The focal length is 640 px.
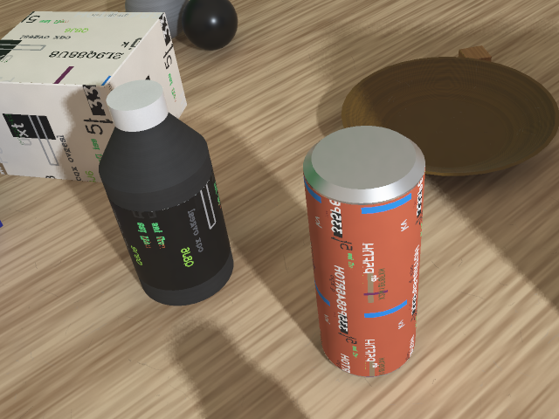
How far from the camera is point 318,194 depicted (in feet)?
0.88

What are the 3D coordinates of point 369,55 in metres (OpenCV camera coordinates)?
(0.086, -0.147, 0.607)

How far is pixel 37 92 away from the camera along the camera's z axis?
45.4 cm

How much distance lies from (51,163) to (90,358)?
0.19m

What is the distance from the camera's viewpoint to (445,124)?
0.51 meters

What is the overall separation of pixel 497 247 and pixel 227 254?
17.2cm

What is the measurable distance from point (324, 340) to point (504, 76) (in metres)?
0.29

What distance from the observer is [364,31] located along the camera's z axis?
0.64 meters

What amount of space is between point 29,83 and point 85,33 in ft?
0.24

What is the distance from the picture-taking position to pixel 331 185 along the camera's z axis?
264mm

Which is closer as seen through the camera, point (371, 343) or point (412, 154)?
point (412, 154)

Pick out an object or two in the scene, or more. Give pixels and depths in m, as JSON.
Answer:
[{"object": "bottle", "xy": [164, 197], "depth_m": 0.342}, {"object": "ball", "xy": [210, 23], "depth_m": 0.608}, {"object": "box", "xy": [65, 87], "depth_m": 0.445}, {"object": "can", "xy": [366, 245], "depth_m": 0.276}]

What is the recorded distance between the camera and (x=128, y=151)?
33.6 cm

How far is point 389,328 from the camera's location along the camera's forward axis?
31.7cm

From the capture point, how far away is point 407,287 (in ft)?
1.00

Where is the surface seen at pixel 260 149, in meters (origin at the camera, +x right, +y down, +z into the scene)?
(-0.015, -0.048, 0.513)

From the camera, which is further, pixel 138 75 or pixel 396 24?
pixel 396 24

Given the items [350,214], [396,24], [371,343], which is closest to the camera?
[350,214]
